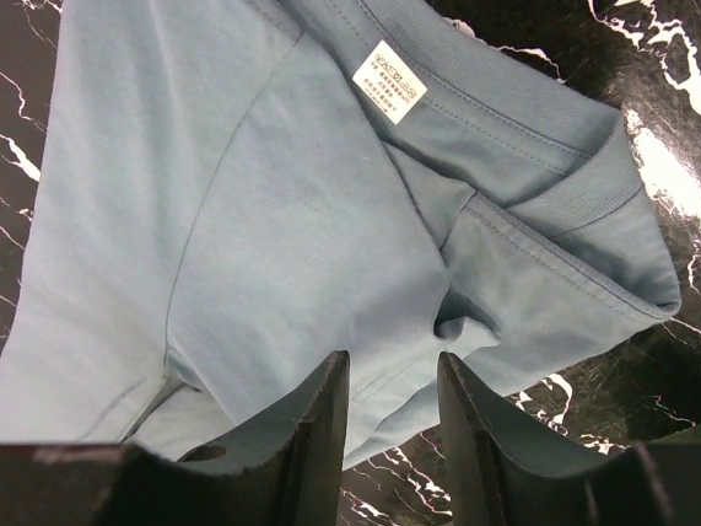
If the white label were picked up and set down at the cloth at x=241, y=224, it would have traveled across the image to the left.
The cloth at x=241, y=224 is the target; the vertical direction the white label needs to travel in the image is down.
